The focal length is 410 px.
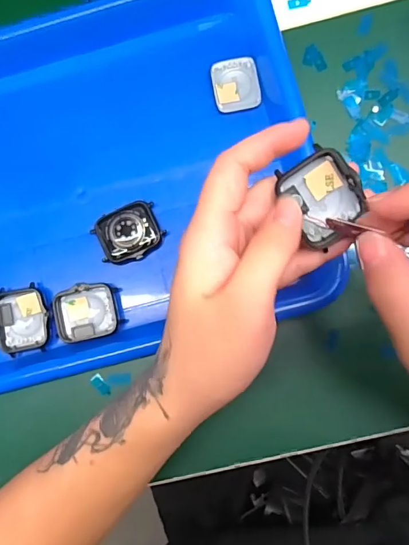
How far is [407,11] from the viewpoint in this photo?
30.7cm

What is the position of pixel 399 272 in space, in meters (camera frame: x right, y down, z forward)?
(0.085, 0.000, 0.180)

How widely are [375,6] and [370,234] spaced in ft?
0.725

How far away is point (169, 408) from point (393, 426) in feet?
0.570

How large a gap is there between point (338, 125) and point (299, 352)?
168mm

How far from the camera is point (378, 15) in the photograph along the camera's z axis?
12.09 inches

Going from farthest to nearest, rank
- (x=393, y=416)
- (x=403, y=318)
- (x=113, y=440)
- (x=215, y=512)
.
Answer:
1. (x=215, y=512)
2. (x=393, y=416)
3. (x=113, y=440)
4. (x=403, y=318)

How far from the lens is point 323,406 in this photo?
297 millimetres

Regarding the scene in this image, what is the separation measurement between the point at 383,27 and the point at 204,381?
29.3 centimetres

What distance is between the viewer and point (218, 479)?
1.304 ft

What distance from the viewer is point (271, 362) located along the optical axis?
0.303 m

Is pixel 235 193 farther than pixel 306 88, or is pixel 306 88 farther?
pixel 306 88

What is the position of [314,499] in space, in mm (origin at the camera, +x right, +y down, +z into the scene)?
(100, 206, 375)

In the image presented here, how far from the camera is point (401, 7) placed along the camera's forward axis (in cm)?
30.7

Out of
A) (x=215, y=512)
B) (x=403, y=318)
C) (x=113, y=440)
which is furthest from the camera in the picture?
(x=215, y=512)

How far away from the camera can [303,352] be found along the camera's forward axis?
30.1cm

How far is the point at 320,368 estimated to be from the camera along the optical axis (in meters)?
0.298

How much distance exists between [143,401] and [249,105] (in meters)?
0.219

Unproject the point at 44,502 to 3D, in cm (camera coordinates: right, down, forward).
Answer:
(-8.5, 12.2, 21.9)

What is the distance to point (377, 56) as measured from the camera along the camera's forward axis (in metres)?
0.304

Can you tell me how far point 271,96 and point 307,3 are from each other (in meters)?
0.085

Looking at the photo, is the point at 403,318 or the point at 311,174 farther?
the point at 311,174

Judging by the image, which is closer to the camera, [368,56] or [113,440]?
[113,440]
